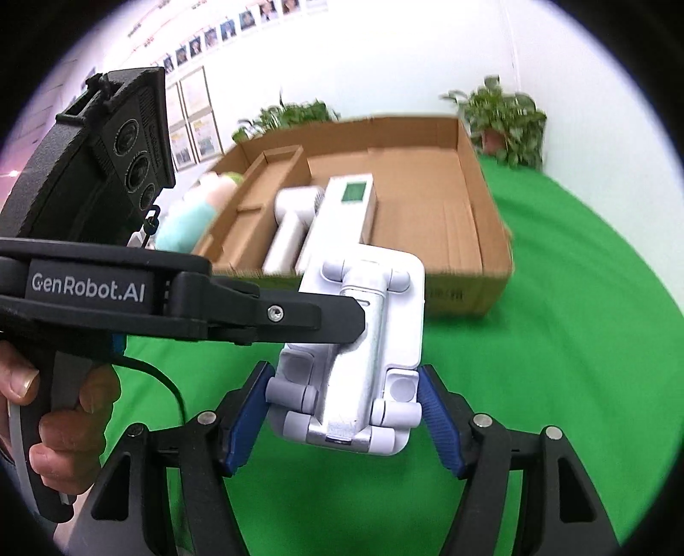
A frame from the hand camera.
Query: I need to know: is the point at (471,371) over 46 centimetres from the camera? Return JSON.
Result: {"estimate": false}
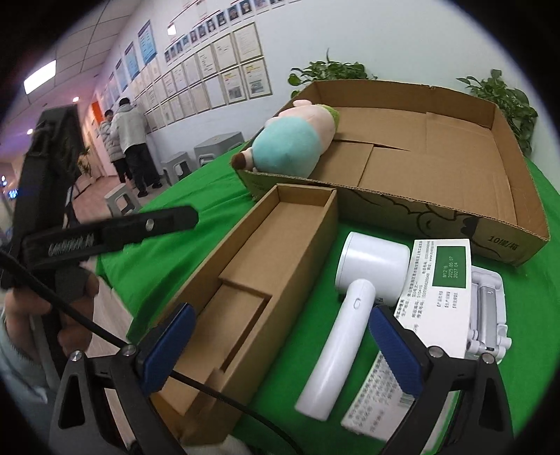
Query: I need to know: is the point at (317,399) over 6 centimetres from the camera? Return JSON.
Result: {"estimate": true}
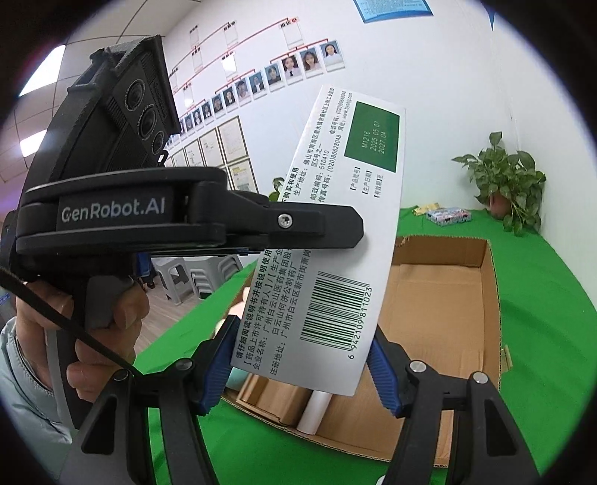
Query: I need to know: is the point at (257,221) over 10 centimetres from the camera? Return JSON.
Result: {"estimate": false}
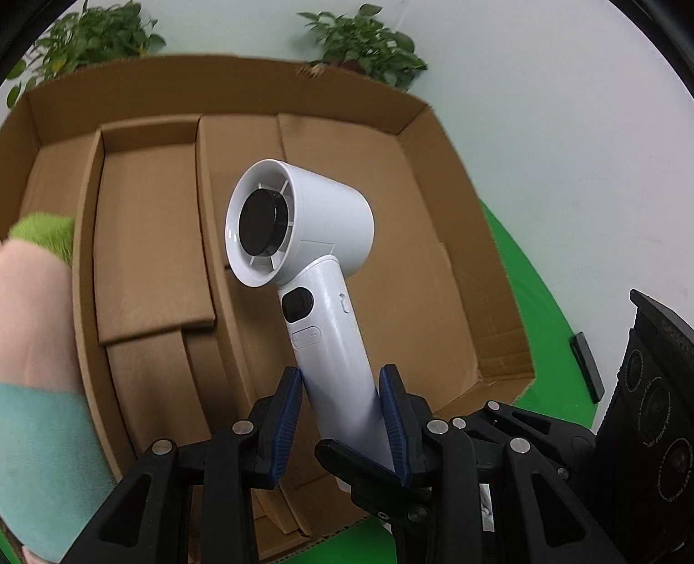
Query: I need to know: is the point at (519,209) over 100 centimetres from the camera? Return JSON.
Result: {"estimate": false}
